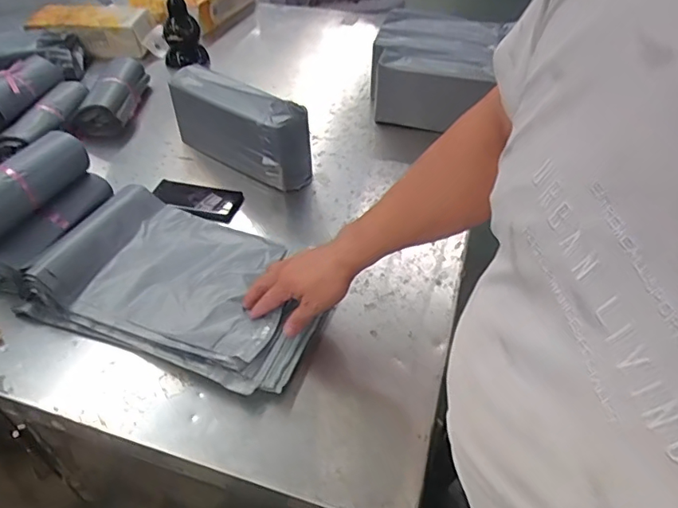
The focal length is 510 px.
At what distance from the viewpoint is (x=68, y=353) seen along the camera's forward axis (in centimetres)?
70.3

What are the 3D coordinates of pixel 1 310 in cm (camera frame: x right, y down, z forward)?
(-50.2, 8.4, 74.3)

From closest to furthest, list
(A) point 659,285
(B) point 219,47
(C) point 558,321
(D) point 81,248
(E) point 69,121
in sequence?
(A) point 659,285, (C) point 558,321, (D) point 81,248, (E) point 69,121, (B) point 219,47

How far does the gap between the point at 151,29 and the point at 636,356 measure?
1.558 m

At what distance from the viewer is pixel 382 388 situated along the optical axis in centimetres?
66.1

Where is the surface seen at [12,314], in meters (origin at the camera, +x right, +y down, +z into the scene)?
(-0.484, 0.090, 0.741)

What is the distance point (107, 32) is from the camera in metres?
1.373

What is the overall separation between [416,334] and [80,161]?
2.025ft

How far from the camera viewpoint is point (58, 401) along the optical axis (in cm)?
63.8

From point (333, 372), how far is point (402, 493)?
0.168 m

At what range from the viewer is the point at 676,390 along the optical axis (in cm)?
21.4

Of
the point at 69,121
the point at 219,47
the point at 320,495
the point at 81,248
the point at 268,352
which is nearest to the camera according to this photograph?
the point at 320,495

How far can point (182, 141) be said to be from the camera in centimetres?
108.7

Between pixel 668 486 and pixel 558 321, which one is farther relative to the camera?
pixel 558 321

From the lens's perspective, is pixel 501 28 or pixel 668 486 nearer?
pixel 668 486

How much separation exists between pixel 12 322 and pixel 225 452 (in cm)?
39.7

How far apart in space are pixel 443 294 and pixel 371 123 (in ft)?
1.711

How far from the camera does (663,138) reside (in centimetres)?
21.7

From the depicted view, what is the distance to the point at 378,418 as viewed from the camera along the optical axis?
24.88 inches

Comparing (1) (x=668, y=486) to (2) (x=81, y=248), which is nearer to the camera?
(1) (x=668, y=486)

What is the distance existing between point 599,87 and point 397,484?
1.557ft

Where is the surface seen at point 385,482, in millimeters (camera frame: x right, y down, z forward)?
(52, 258, 580)

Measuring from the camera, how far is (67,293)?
28.36 inches
